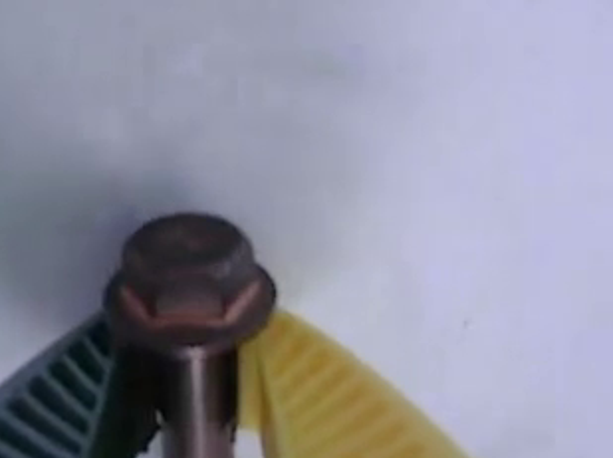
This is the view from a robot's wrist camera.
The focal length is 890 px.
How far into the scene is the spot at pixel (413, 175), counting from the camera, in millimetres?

128

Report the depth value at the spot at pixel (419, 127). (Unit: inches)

4.9

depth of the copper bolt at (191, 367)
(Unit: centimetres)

11.0

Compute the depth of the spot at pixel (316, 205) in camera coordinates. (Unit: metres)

0.126

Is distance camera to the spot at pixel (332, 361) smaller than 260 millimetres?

Yes

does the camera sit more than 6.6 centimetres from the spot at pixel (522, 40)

Yes

